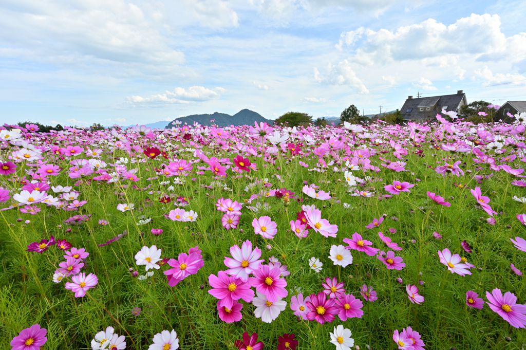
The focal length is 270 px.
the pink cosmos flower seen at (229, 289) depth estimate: 19.5 inches
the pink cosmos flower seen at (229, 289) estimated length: 3.4 inches
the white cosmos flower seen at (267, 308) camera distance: 19.6 inches
